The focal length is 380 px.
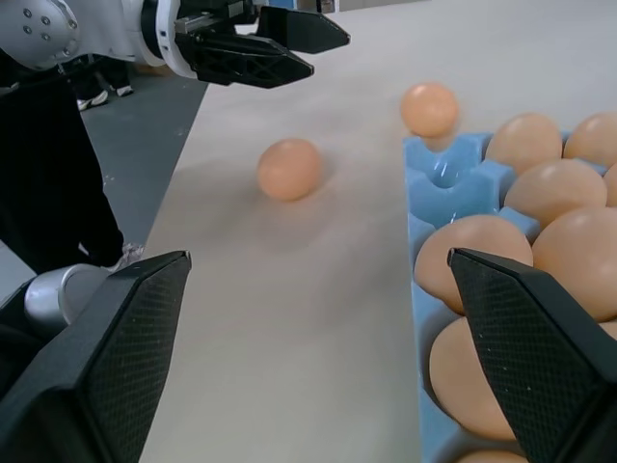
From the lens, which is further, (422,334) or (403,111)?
(403,111)

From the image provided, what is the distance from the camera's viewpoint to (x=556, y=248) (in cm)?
14.4

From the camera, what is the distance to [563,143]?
22.3 cm

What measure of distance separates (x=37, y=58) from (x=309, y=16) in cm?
19.0

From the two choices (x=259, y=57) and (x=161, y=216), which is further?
(x=161, y=216)

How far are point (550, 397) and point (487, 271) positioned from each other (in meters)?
0.03

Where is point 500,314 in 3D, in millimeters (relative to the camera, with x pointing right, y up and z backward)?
(41, -18, -78)

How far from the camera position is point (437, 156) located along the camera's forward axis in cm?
24.1

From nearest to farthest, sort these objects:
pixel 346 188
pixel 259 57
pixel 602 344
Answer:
pixel 602 344 < pixel 259 57 < pixel 346 188

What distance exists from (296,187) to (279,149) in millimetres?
27

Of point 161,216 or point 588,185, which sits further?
point 161,216

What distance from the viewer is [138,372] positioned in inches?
2.69

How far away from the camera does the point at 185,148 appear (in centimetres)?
37.8

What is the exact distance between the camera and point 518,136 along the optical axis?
214 millimetres

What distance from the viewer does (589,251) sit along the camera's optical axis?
0.446 ft

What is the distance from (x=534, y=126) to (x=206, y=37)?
0.649 feet

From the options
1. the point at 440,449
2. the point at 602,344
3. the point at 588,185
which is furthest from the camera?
the point at 588,185

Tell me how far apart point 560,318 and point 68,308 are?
0.39 meters

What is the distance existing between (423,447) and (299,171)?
172 millimetres

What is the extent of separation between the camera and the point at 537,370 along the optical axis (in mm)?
66

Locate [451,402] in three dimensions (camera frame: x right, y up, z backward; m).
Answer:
(0.050, -0.058, -0.126)

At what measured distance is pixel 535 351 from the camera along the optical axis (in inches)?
2.63

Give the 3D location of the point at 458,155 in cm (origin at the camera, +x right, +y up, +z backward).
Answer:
(9.9, 4.7, -24.0)
